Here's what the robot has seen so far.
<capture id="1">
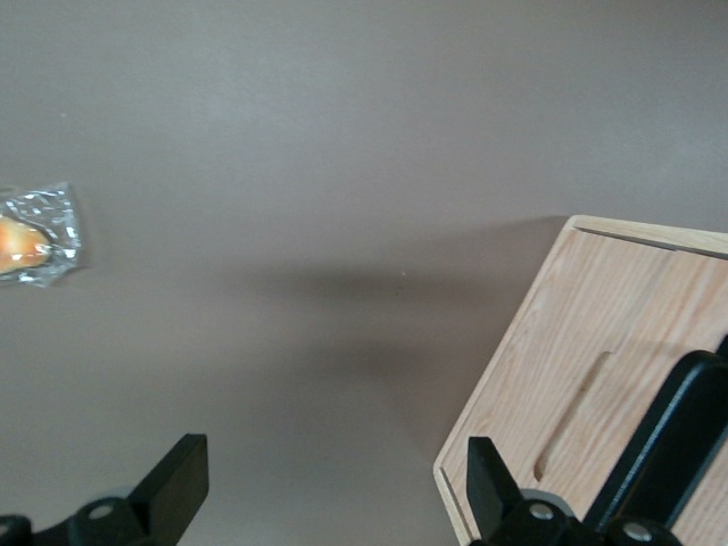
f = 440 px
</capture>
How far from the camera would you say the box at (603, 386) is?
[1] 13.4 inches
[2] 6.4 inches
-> 1
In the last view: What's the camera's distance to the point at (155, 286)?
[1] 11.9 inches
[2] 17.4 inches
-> 2
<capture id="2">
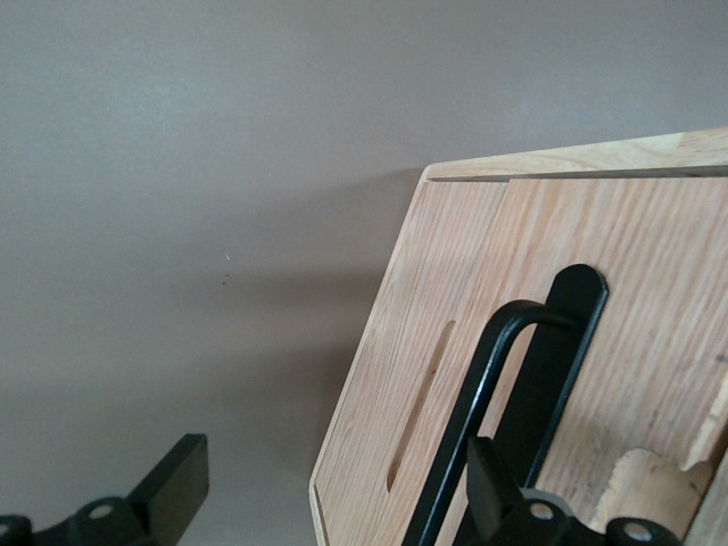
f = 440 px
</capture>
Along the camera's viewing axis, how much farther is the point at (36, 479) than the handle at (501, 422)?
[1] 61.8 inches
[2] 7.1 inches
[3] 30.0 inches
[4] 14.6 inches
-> 2
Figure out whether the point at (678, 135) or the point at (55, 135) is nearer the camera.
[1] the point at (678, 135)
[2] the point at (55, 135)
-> 1
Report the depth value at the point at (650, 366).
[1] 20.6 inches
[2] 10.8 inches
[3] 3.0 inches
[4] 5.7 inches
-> 4
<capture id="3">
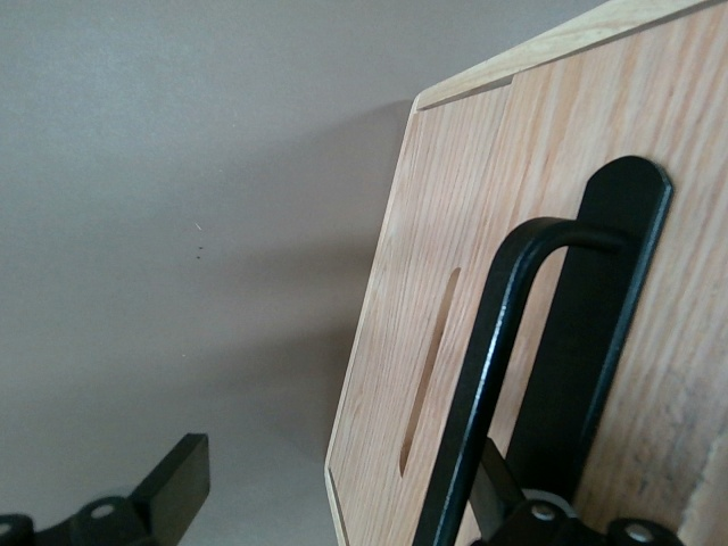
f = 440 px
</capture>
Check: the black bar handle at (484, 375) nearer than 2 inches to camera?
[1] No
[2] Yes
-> 1
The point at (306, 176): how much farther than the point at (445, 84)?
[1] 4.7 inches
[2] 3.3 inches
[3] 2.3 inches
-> 3
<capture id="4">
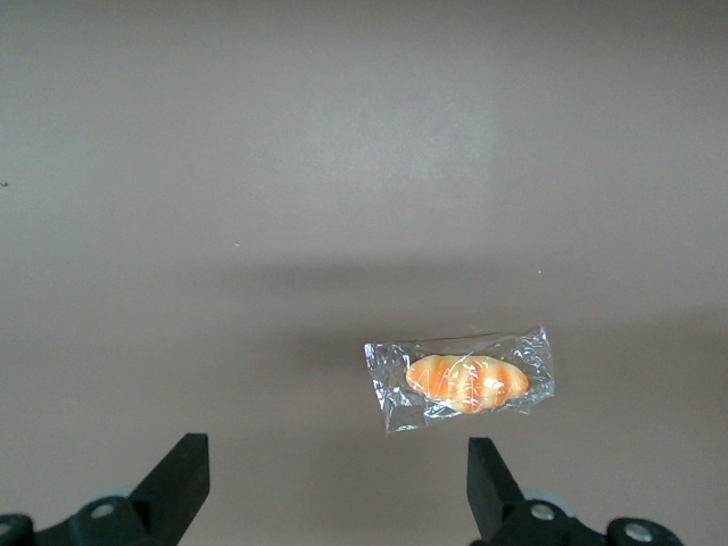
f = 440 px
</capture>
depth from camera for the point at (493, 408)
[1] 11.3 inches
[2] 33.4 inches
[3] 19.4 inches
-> 3
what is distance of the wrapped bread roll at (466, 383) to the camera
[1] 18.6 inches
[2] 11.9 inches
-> 1
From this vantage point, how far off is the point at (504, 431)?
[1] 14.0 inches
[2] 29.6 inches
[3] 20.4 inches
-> 3
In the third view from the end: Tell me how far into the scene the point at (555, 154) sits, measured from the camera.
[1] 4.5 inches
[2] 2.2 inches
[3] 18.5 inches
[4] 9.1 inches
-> 4
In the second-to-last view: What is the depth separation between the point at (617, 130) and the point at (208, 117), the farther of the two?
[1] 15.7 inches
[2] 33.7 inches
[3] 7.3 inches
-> 3
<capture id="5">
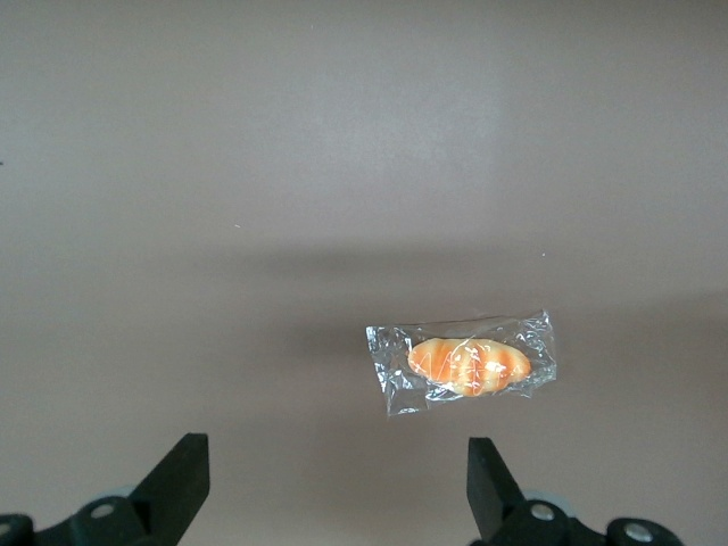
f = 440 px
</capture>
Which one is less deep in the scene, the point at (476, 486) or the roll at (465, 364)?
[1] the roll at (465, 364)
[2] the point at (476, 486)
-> 2
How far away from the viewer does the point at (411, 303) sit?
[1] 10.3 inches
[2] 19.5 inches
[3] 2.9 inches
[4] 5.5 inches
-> 2
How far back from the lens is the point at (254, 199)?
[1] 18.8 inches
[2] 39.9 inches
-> 1
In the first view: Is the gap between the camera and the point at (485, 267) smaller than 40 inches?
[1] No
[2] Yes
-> 2
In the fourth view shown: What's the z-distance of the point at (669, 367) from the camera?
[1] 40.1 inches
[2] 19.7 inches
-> 2
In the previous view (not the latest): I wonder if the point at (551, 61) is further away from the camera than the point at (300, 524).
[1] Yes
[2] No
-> 2
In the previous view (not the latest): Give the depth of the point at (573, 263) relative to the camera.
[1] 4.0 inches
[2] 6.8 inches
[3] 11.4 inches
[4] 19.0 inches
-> 4
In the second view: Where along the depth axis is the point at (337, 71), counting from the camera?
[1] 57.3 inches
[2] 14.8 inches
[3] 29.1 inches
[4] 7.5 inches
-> 2
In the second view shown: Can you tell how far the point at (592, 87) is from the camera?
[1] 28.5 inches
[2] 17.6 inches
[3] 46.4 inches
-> 2
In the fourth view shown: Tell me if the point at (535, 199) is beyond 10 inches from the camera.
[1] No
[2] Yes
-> 2
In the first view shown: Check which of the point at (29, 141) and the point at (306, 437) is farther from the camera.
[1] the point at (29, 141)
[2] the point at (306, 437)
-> 2
